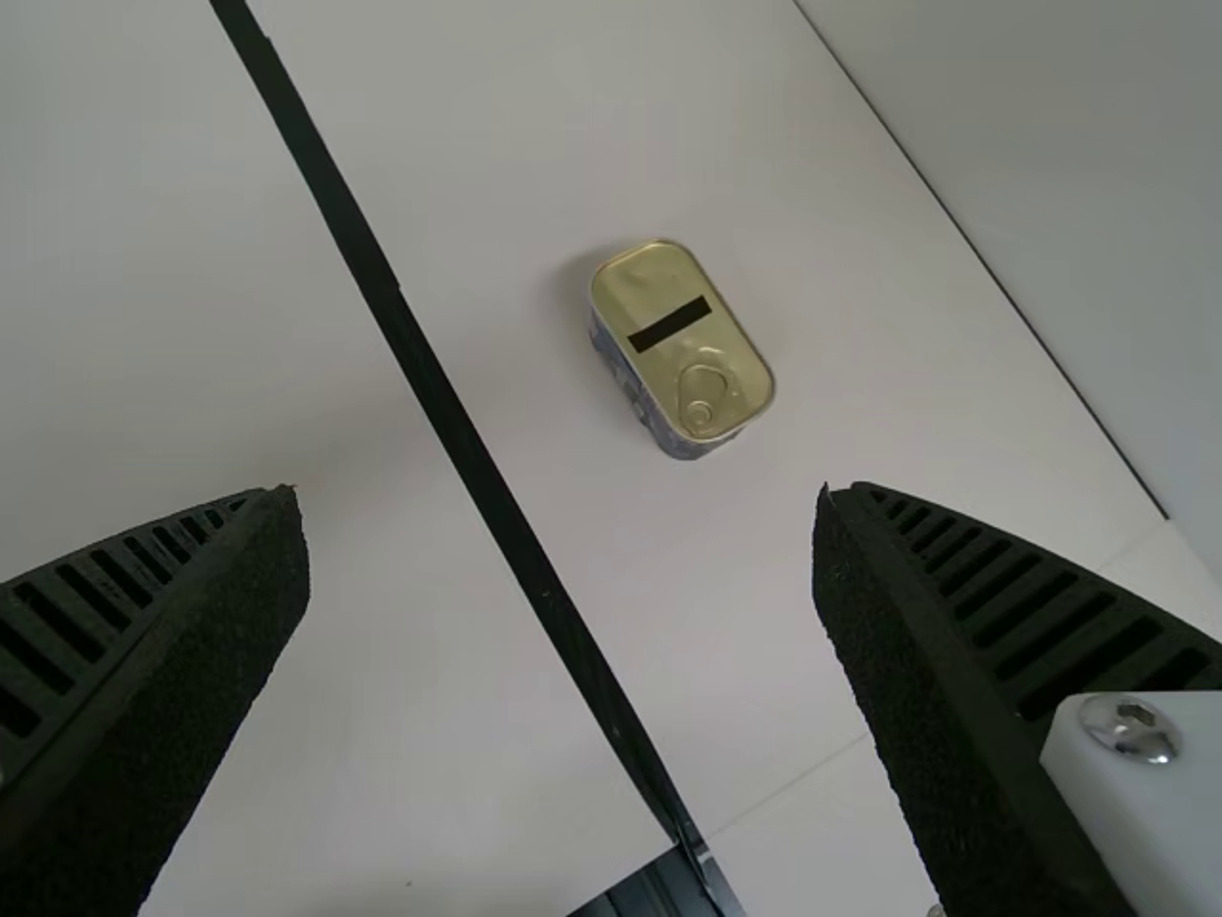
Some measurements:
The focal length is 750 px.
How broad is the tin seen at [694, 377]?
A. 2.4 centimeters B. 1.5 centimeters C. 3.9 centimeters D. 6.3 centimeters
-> D.
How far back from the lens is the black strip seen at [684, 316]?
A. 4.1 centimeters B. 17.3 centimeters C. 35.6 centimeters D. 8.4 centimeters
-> C.
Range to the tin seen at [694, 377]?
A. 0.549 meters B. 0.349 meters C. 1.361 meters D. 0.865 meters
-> B.
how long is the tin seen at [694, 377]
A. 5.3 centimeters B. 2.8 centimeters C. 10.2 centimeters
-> C.
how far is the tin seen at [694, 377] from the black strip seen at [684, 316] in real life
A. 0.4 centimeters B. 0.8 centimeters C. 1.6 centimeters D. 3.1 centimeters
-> D.
